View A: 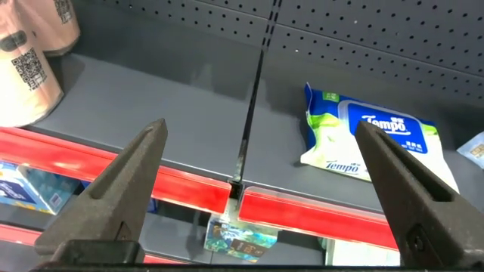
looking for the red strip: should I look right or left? Right
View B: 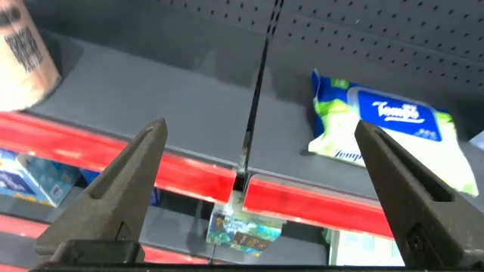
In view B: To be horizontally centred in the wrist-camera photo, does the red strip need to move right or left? Right
